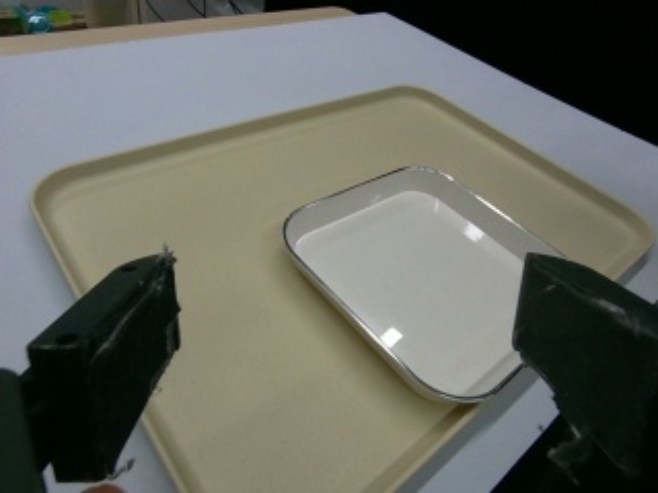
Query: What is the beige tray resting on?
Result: A white table
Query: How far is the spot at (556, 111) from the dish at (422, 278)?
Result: 13.6 inches
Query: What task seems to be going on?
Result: Perhaps handling a container with a gripper
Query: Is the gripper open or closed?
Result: Open
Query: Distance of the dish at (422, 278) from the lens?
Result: 11.3 inches
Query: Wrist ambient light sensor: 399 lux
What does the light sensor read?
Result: 399 lux
